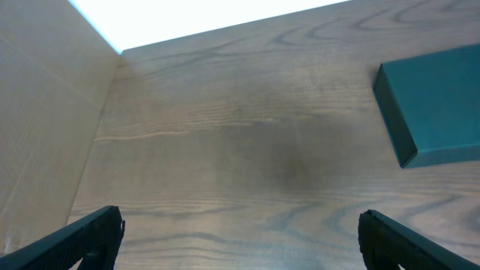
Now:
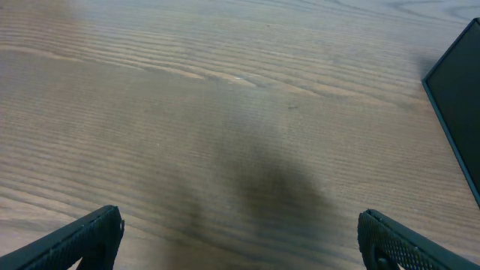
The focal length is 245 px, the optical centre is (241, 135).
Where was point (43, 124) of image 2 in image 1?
[192, 170]
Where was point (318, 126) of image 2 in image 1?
[316, 136]
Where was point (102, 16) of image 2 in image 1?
[183, 99]
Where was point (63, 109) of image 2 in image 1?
[196, 160]
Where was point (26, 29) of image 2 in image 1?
[152, 120]
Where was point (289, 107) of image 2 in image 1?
[300, 129]
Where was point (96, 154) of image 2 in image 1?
[221, 178]
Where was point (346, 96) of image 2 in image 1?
[329, 113]
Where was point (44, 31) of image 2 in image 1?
[161, 119]
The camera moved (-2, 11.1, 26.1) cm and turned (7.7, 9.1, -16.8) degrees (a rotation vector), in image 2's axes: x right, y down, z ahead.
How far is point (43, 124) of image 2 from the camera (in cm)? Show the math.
In image 1: (192, 170)
Lens distortion: small
Corrected for the turn = (192, 170) rotated by (-7.7, -9.1, 16.8) degrees = (135, 184)
Parallax in x = 135 - 43 = 92 px
Pixels from centre = 135 - 241 = -106 px
Depth = (focal length · move right - pixels from centre · move ahead) / parallax = (245 · (-2) - (-106) · 26.1) / 92 = (-490 - (-2766.6)) / 92 = 2276.6 / 92 = 24.7 cm
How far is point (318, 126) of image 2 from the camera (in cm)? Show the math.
In image 1: (316, 136)
Lens distortion: small
Corrected for the turn = (316, 136) rotated by (-7.7, -9.1, 16.8) degrees = (268, 184)
Parallax in y = 184 - 126 = 58 px
Pixels from centre = 184 - 135 = 49 px
Depth = (focal length · move down - pixels from centre · move ahead) / parallax = (245 · 11.1 - 49 · 26.1) / 58 = (2719.5 - 1278.9) / 58 = 1440.6 / 58 = 24.8 cm
